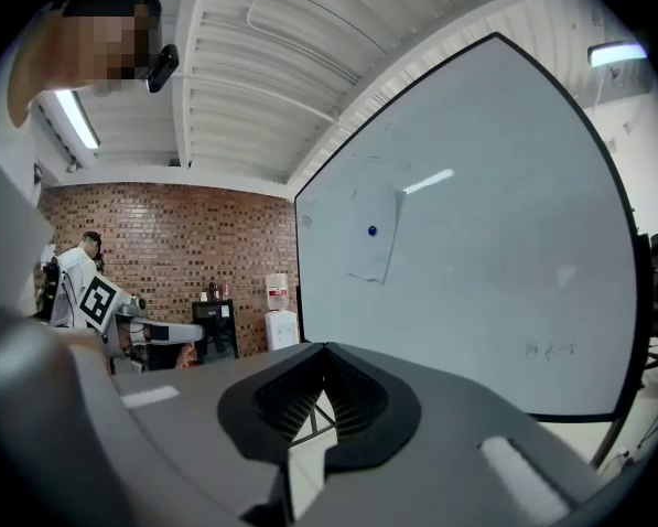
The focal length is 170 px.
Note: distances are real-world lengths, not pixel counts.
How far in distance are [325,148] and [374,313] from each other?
81.78 inches

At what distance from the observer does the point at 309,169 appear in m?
2.222

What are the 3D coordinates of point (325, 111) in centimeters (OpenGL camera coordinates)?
(-2.3, 147.9, -128.6)

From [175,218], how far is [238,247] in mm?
857

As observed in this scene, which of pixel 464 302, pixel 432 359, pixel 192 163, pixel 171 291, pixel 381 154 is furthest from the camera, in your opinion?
pixel 192 163

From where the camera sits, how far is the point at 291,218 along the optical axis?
232.7 centimetres

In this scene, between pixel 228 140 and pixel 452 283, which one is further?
pixel 228 140

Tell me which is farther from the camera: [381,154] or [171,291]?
[171,291]

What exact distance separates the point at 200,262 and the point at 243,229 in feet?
2.192

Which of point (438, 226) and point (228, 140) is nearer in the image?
point (438, 226)

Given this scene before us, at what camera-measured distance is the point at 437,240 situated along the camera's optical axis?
0.334m

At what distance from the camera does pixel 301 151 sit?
184.9cm

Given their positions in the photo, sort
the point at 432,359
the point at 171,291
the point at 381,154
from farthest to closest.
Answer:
the point at 171,291
the point at 381,154
the point at 432,359

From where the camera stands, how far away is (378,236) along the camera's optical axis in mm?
476

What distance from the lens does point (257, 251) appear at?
2054 millimetres

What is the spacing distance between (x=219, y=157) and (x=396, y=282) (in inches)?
97.44

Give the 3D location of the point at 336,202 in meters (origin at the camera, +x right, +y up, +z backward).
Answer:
(0.032, 0.247, -0.648)

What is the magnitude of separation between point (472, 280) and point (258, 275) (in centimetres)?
212.5

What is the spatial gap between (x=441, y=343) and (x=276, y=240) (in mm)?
2175

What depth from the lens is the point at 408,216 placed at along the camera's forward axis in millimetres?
394

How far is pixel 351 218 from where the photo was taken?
57.9 cm

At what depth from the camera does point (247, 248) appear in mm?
1987

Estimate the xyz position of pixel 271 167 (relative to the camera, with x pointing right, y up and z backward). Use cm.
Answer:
(-80.0, 135.8, -206.9)
